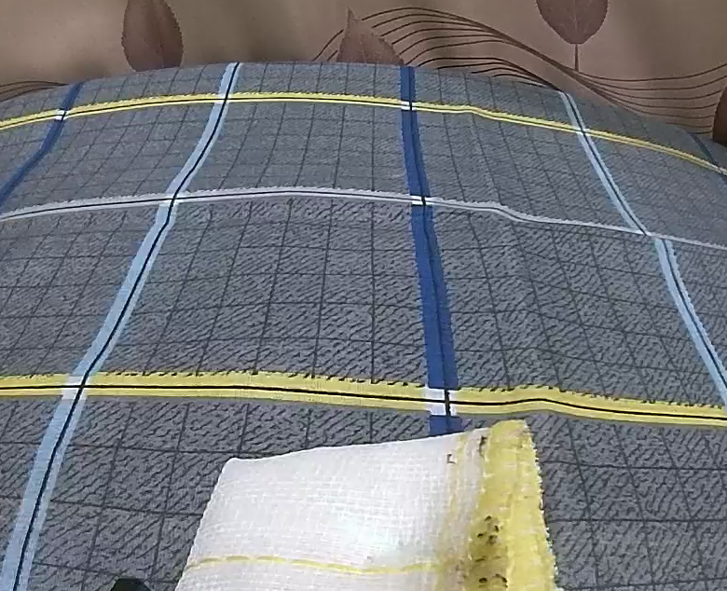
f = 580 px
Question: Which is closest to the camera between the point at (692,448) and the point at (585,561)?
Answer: Weighing the point at (692,448) against the point at (585,561) for camera distance, the nearer is the point at (585,561).

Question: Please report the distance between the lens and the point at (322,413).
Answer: The z-distance from the camera to the point at (322,413) is 15 cm.

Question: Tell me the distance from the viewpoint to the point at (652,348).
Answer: From where the picture was taken, the point at (652,348) is about 18 cm away.

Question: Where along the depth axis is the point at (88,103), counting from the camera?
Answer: The photo places the point at (88,103) at a depth of 32 cm.

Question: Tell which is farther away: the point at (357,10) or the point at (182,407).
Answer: Of the point at (357,10) and the point at (182,407), the more remote from the camera is the point at (357,10).

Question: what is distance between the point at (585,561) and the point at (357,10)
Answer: A string stretched from the point at (585,561) to the point at (357,10) would measure 33 cm.

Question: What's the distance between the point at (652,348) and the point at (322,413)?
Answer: The segment joining the point at (652,348) and the point at (322,413) has a length of 12 cm.

